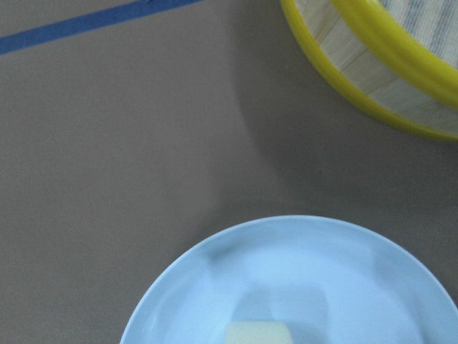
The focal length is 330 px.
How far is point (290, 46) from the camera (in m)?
0.188
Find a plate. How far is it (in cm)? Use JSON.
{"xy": [215, 286], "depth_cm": 18.3}
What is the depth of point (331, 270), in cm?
18.4
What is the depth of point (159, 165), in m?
0.187
